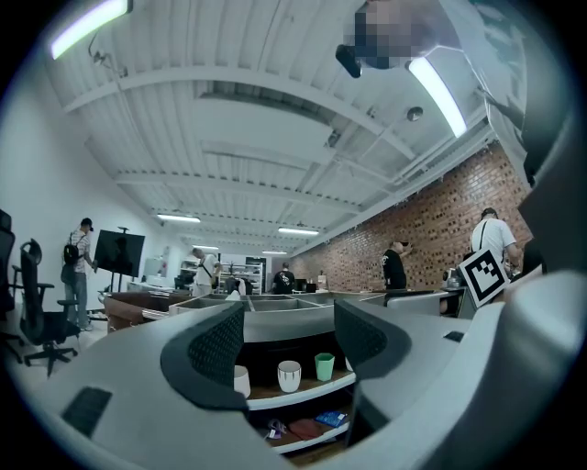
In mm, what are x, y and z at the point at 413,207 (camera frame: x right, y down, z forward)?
(2312, -483, 2126)

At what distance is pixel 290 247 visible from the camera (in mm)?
5463

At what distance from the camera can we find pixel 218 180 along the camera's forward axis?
7.867 ft

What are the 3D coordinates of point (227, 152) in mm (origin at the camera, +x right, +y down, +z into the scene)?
(-827, -1035, 1540)

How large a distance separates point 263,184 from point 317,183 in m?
1.094

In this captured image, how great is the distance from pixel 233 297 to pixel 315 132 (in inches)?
65.28

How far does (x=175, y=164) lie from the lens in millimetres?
1882

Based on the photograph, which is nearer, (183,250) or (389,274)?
(389,274)

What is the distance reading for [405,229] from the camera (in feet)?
7.372

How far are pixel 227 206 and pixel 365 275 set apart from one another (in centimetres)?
391.0

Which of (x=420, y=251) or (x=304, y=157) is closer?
(x=304, y=157)

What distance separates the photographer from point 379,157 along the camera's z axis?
6.325 ft

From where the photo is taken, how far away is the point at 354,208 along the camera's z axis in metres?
3.473

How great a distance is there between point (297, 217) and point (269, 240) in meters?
1.647

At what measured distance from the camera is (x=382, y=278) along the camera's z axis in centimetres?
260.9

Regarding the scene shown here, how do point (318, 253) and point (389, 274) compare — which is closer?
point (389, 274)

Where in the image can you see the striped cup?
[288,374]

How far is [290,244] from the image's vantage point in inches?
213.20
